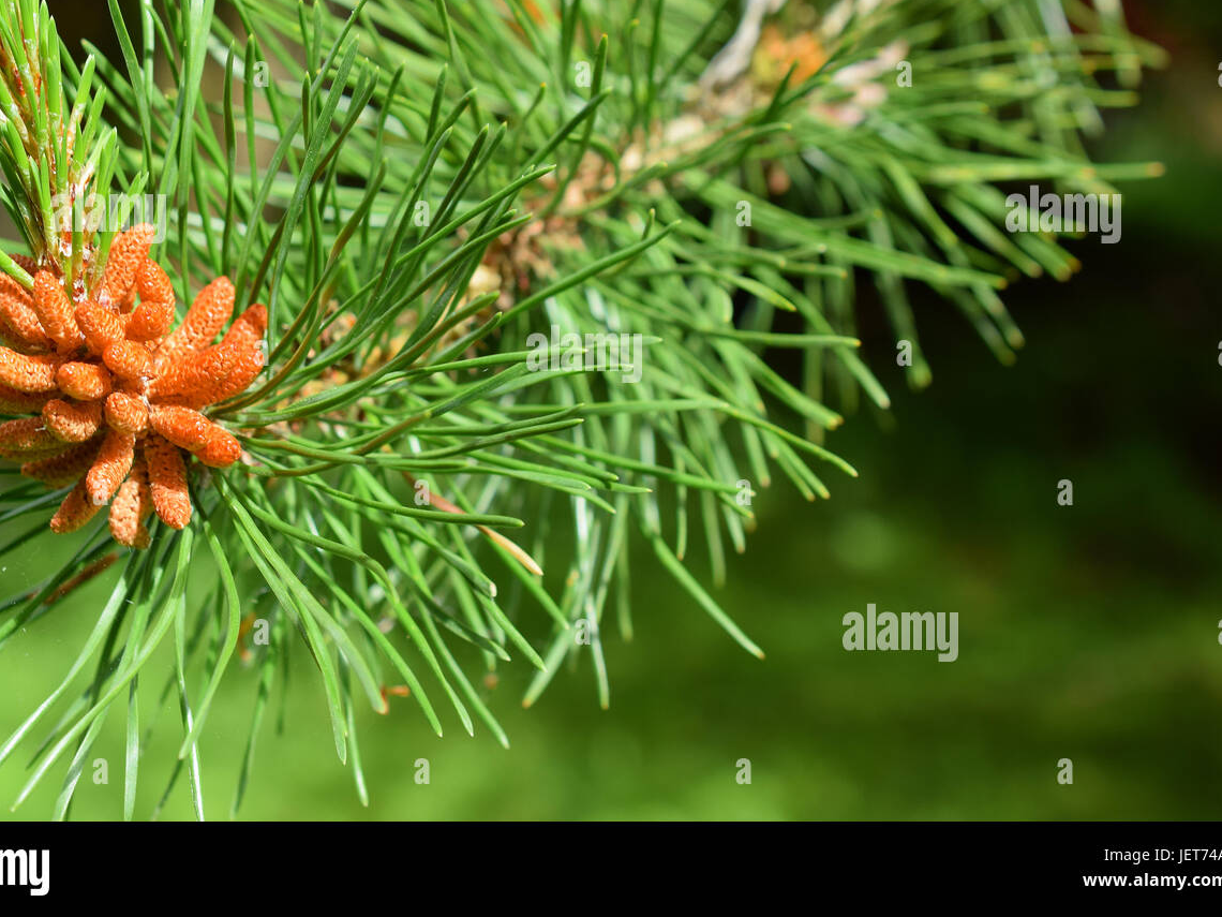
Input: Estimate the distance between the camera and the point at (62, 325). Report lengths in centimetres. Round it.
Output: 17 cm
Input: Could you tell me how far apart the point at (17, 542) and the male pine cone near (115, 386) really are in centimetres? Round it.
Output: 3 cm
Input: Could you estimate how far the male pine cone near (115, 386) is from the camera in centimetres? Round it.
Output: 17 cm
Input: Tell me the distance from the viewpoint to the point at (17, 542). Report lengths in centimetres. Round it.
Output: 19 cm
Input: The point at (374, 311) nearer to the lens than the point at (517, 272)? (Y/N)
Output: Y
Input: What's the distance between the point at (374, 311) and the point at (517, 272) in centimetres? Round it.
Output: 5 cm
